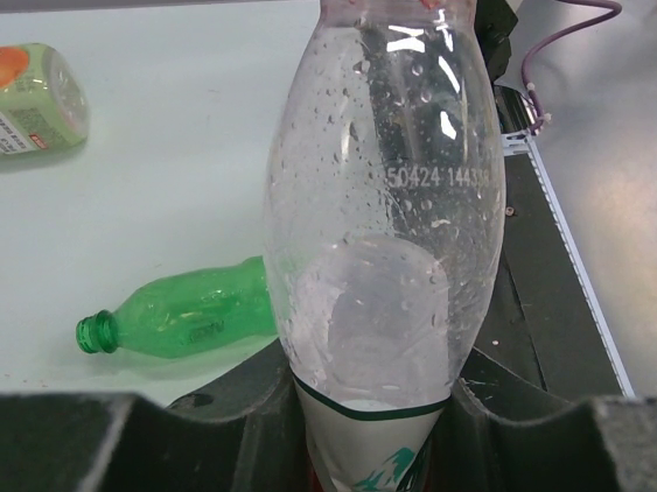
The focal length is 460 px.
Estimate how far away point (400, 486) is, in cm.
9.2
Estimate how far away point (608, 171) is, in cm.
45.7
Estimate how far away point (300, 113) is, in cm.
7.7
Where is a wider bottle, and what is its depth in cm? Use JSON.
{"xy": [385, 198], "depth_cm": 7.5}
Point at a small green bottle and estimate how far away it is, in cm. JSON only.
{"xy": [195, 311], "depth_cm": 32.6}
